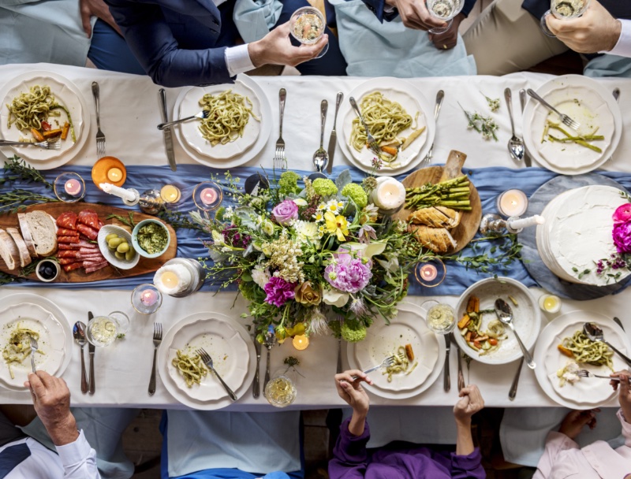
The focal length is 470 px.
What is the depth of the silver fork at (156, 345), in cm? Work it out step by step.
Opposite edges: (159, 322), (151, 396)
True size across the view ≈ 29.0 cm
Size in pixels = √((159 − 151)² + (396 − 322)²) = 74 px
Depth = focal length × true size / size in pixels = 470 × 29.0 / 74 = 184.2 cm
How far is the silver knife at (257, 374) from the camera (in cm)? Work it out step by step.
Opposite edges: (257, 340), (255, 398)
True size across the view ≈ 22.9 cm
Size in pixels = √((257 − 255)² + (398 − 340)²) = 58 px
Depth = focal length × true size / size in pixels = 470 × 22.9 / 58 = 185.6 cm
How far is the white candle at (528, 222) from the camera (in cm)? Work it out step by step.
Opposite edges: (507, 226), (544, 220)
True size across the view ≈ 13.3 cm
Size in pixels = √((544 − 507)² + (226 − 220)²) = 37 px
Depth = focal length × true size / size in pixels = 470 × 13.3 / 37 = 168.9 cm
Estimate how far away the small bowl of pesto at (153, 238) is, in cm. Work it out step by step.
Opposite edges: (151, 219), (151, 258)
True size across the view ≈ 15.2 cm
Size in pixels = 258 − 219 = 39 px
Depth = focal length × true size / size in pixels = 470 × 15.2 / 39 = 183.2 cm
